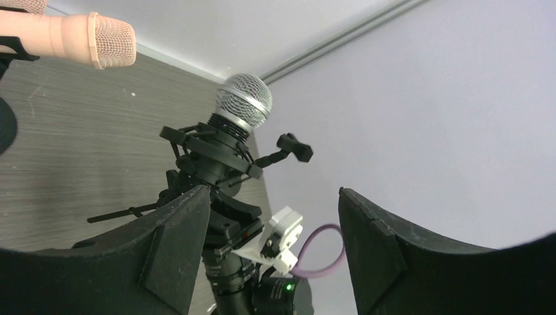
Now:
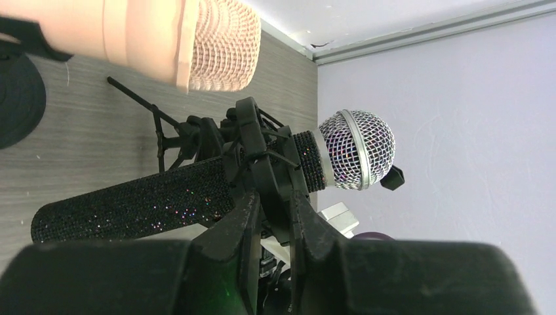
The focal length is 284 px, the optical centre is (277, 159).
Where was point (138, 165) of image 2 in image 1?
[96, 173]
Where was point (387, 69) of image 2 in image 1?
[298, 84]
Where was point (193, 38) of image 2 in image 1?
[94, 34]
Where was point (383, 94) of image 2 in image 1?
[300, 103]
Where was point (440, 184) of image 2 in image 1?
[357, 159]
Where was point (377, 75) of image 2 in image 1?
[292, 90]
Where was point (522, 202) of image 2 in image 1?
[415, 154]
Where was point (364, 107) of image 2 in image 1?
[289, 117]
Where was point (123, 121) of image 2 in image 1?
[80, 141]
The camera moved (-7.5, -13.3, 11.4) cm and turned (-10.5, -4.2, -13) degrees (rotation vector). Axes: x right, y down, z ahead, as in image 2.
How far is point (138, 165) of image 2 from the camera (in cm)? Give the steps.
Match in image 1: (96, 173)
Lens distortion: small
With the camera's turn undone = (96, 173) rotated by (10.5, 4.2, 13) degrees = (128, 84)
Shift in y = 84 - 165 = -81 px
Pixels from centre = 84 - 159 = -75 px
Depth = (focal length × move down - pixels from centre × move ahead) / shift = (284 × (-13.3) - (-75) × 11.4) / (-81) = (-3777.2 - (-855)) / (-81) = -2922.2 / (-81) = 36.1 cm
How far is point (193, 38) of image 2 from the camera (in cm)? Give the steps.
Match in image 1: (94, 34)
Lens distortion: small
With the camera's turn undone = (94, 34) rotated by (10.5, 4.2, 13) degrees = (143, -67)
Shift in y = -67 - 38 = -105 px
Pixels from centre = -67 - 159 = -226 px
Depth = (focal length × move down - pixels from centre × move ahead) / shift = (284 × (-13.3) - (-226) × 11.4) / (-105) = (-3777.2 - (-2576.4)) / (-105) = -1200.8 / (-105) = 11.4 cm
